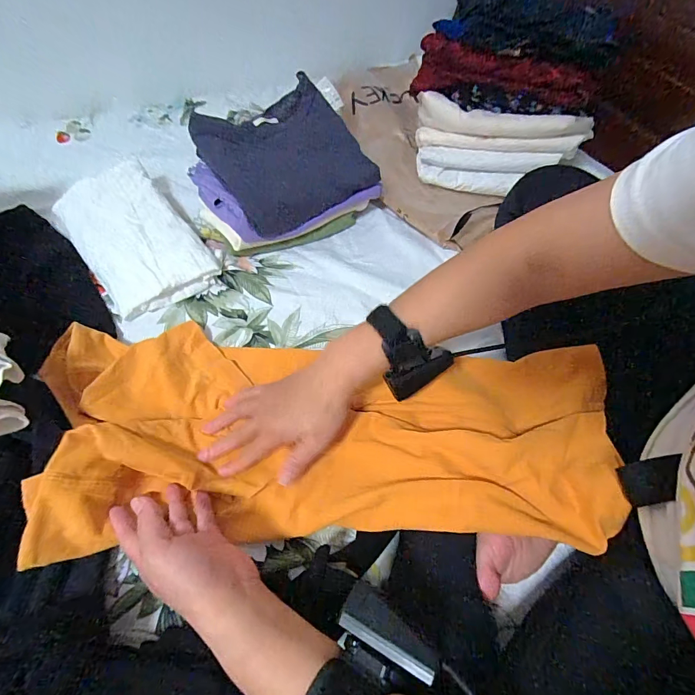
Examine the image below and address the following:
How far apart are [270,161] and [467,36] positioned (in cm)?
32.8

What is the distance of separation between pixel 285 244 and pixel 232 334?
16.5 cm

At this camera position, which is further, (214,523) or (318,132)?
(318,132)

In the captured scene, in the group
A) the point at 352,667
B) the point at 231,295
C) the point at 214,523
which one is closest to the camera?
the point at 352,667

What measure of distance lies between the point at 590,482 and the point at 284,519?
0.296m

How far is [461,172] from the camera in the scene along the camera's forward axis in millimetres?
655

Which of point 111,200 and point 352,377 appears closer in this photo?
point 352,377

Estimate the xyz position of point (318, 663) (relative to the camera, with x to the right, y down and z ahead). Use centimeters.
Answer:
(-1.8, 19.5, 23.5)

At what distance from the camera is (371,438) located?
0.414 meters

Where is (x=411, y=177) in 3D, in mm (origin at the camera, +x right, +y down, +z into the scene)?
(109, -289, 673)

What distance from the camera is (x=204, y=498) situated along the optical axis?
1.213 feet

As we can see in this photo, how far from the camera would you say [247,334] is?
49.8cm

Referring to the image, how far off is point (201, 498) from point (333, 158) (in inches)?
18.75

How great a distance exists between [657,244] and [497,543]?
278mm

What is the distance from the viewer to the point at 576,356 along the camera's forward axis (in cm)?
44.2

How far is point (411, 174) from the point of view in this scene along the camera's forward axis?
676 millimetres

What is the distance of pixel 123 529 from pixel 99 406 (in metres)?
0.137

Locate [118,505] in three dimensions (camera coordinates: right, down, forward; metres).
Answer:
(-0.209, 0.144, 0.347)

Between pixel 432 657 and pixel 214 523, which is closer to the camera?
pixel 432 657

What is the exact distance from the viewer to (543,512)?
1.214ft

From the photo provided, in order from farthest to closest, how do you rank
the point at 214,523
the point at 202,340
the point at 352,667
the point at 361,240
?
the point at 361,240, the point at 202,340, the point at 214,523, the point at 352,667

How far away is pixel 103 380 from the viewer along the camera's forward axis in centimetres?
41.0

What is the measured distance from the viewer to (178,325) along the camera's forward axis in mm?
486
